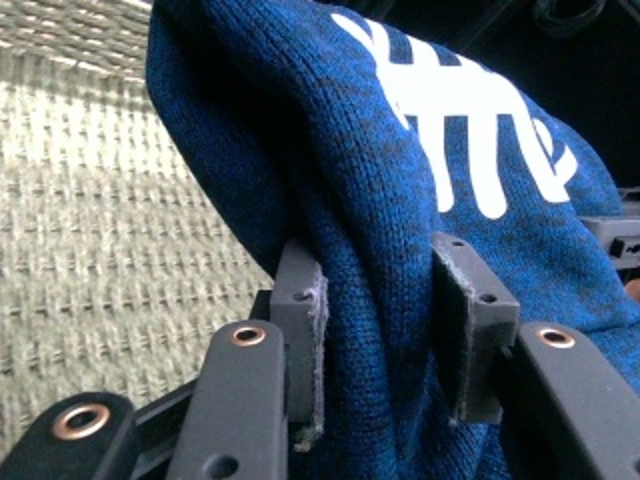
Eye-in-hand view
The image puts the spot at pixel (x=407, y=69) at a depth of 157 millimeters.
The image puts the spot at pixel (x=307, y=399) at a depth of 80 millimeters.
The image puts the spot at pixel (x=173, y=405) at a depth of 68 millimeters.
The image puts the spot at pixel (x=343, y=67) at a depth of 84 millimeters.
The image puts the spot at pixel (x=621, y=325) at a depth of 174 millimeters.
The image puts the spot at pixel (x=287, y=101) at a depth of 85 millimeters.
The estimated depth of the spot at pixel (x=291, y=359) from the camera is 79 millimeters.
